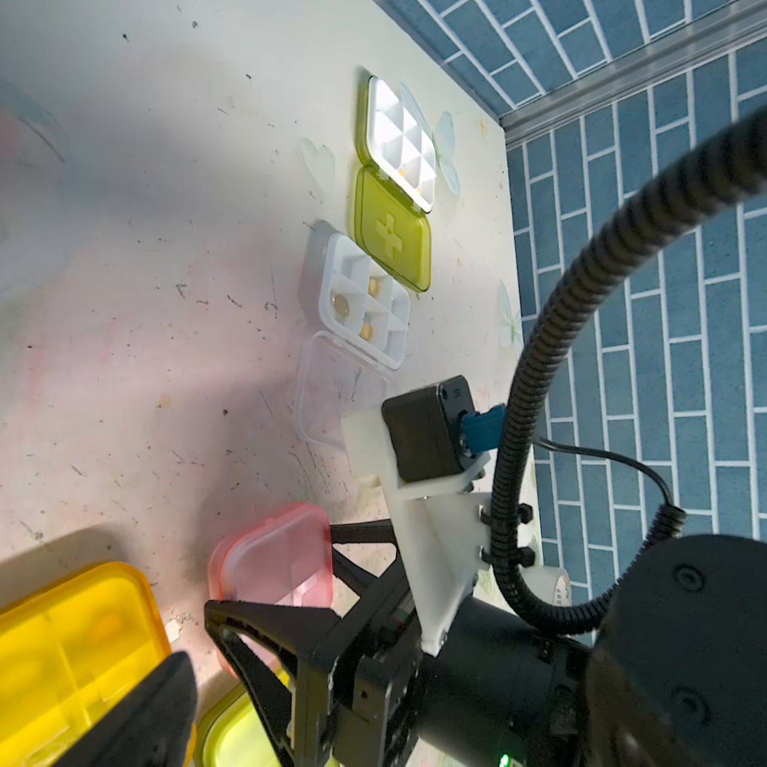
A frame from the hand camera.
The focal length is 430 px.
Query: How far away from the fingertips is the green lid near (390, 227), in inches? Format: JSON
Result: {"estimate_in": 12.7}
